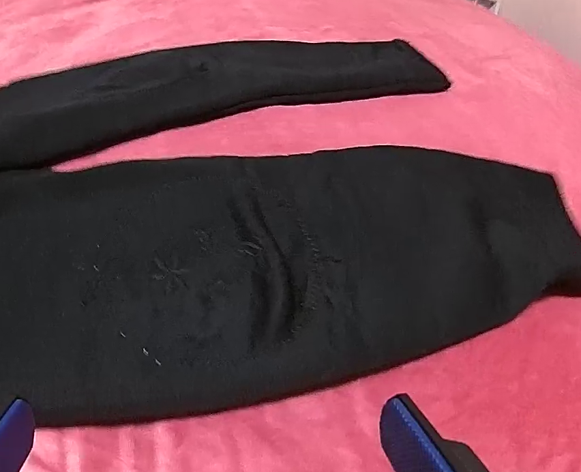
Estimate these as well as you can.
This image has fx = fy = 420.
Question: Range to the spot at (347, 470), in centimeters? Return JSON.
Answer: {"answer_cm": 17.4}

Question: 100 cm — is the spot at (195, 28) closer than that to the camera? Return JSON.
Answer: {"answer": true}

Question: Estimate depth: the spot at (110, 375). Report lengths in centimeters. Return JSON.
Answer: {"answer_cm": 18.3}

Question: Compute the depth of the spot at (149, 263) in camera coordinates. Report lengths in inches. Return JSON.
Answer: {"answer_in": 9.0}

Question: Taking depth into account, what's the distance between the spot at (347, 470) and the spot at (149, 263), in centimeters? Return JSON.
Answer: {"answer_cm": 15.5}

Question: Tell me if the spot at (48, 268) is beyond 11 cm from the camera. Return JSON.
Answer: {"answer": true}

